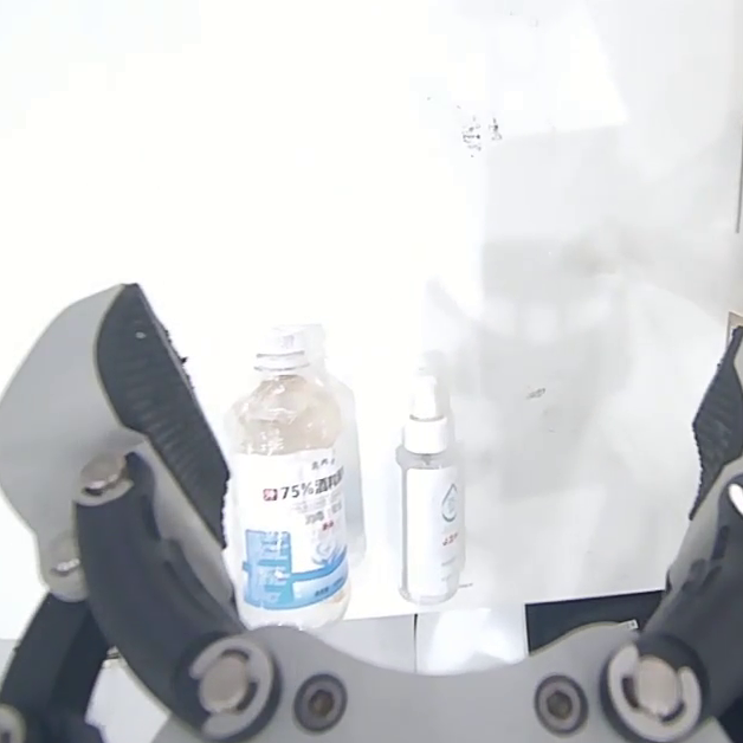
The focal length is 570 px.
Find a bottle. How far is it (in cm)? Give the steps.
Pixel: (426, 457)
Edges: (428, 369), (433, 603)
Apparent span = sqrt((433 - 428)**2 + (603 - 369)**2) = 234 px
True span ~ 14.4 cm
Distance from the camera = focal length * true span / apparent span = 570 * 14.4 / 234 = 35.1 cm
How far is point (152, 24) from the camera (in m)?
0.332
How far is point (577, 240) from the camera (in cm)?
35.3
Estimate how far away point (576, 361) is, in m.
0.363
